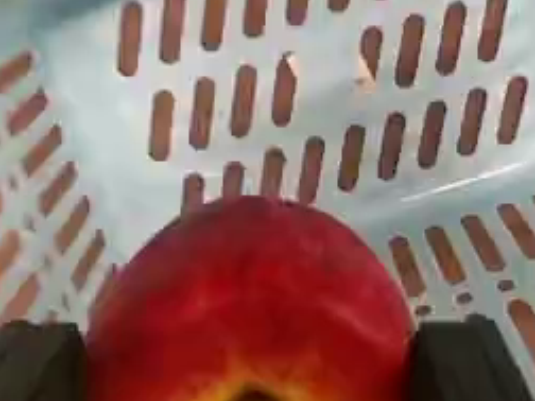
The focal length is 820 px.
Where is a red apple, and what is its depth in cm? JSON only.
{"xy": [247, 382], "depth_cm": 12.7}
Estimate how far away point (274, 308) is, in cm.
12.6
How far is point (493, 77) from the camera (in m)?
0.421
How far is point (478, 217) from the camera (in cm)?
41.6
